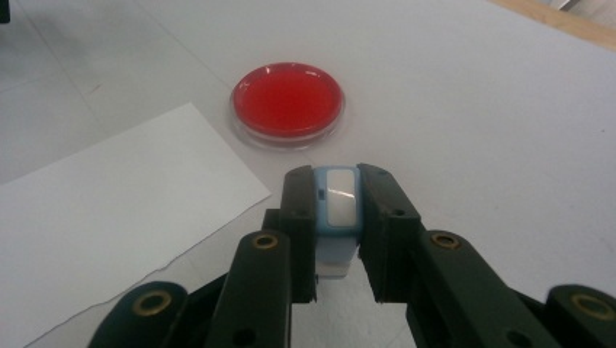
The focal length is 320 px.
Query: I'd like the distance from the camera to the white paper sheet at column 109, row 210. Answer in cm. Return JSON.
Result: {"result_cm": 17.9}
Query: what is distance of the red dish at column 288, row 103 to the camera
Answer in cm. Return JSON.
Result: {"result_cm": 21.8}
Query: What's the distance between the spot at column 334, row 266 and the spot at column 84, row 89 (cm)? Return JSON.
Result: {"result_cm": 24.8}
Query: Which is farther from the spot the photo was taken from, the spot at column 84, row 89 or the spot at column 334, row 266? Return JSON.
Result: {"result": "spot at column 84, row 89"}
